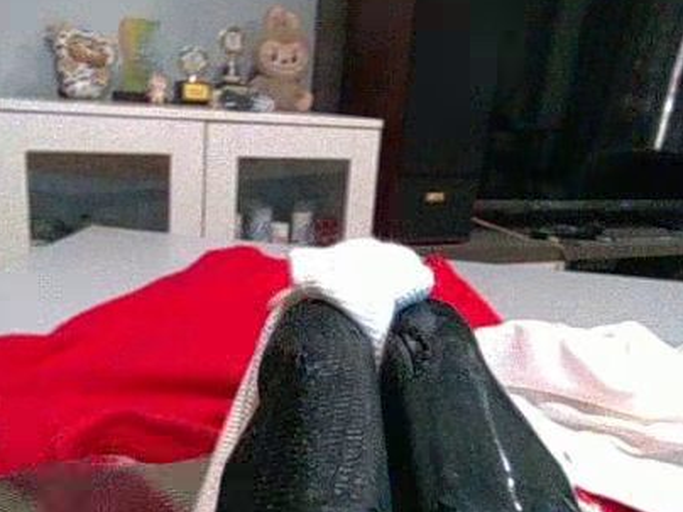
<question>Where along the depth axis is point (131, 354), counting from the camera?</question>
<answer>53.1 cm</answer>
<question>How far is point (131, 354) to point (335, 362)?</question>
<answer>49.2 cm</answer>
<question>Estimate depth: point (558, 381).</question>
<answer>45.4 cm</answer>
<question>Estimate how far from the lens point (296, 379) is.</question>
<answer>7.0 cm</answer>
